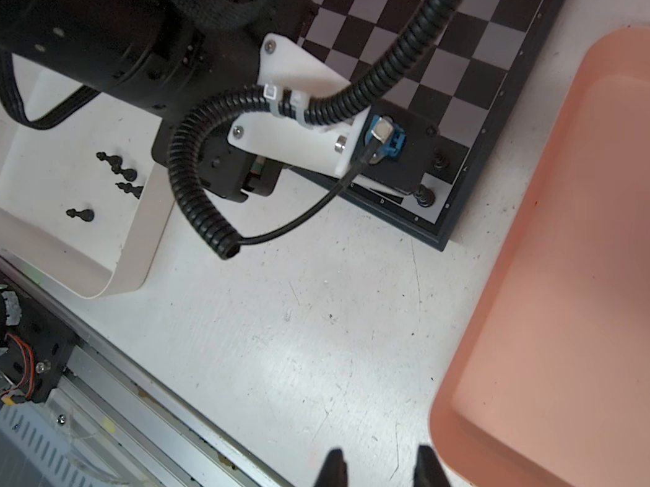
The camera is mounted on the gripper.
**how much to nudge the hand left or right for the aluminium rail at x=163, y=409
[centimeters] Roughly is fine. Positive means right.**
-19

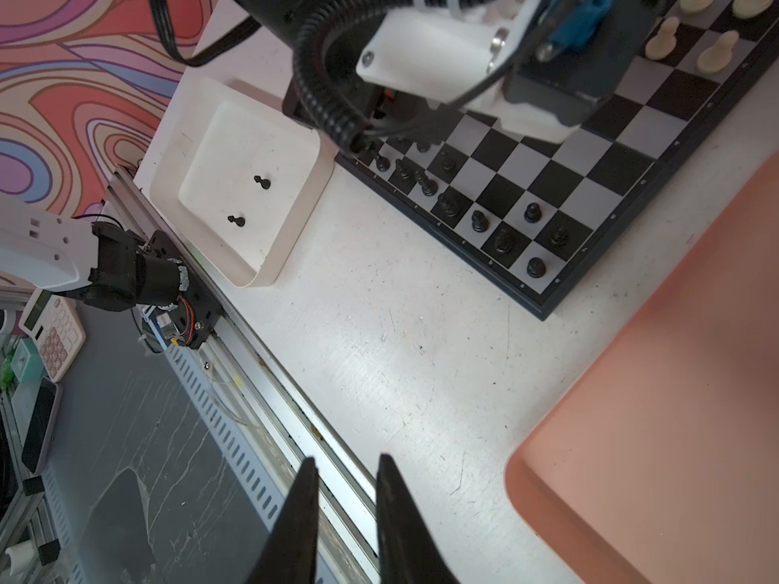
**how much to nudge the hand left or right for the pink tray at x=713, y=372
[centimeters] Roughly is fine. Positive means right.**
24

